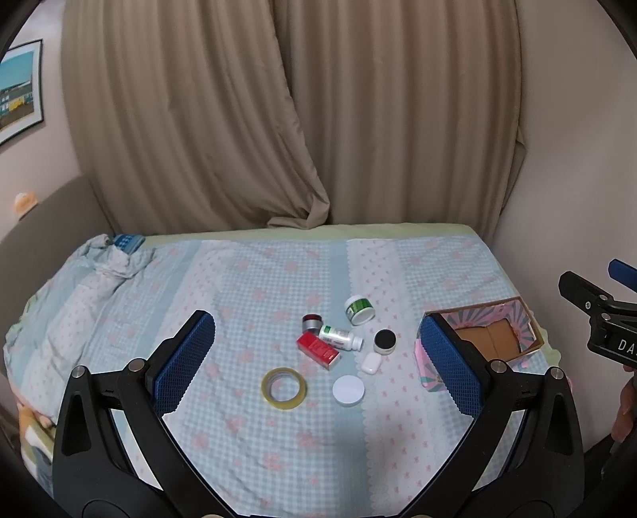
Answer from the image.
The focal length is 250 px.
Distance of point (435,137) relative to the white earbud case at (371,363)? approx 85.4 centimetres
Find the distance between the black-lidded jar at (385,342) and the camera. 58.3 centimetres, roughly.
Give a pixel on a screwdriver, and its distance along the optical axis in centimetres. I can't find the screwdriver in this picture.
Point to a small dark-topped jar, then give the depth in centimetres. (312,322), 64.5 centimetres
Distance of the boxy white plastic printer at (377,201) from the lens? I don't see the boxy white plastic printer anywhere in the frame.
